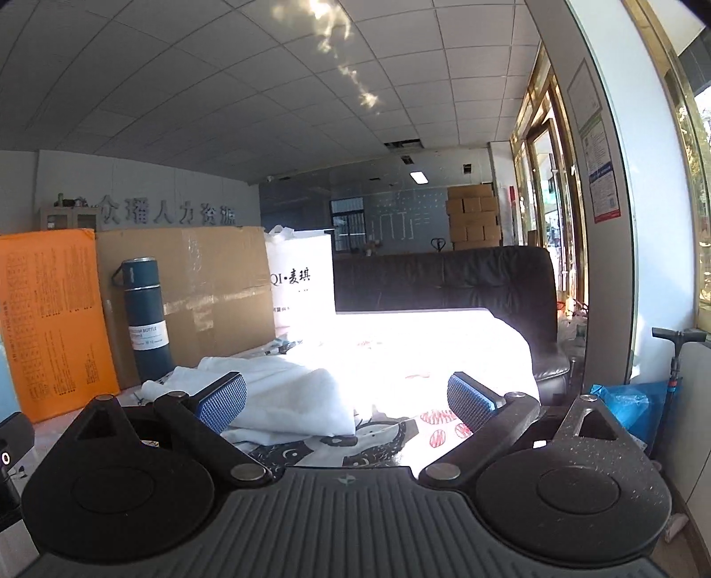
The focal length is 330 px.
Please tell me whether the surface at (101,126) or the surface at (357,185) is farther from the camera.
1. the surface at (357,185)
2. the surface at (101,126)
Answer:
1
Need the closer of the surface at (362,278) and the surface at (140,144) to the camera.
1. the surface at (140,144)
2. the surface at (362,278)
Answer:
2
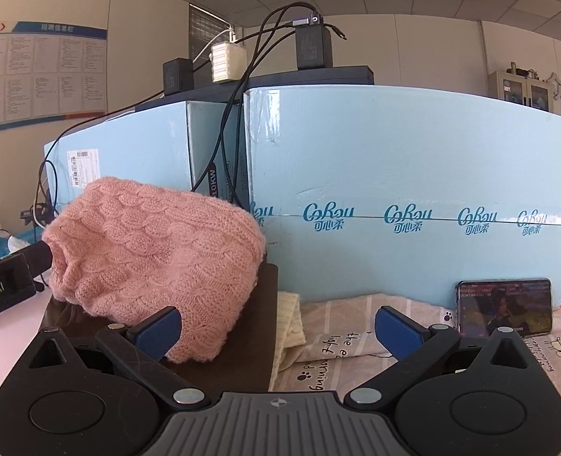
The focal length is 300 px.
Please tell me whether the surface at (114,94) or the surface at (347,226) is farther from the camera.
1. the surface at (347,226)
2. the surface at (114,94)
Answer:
2
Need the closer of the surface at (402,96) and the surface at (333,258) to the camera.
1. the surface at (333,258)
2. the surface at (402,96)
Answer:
2
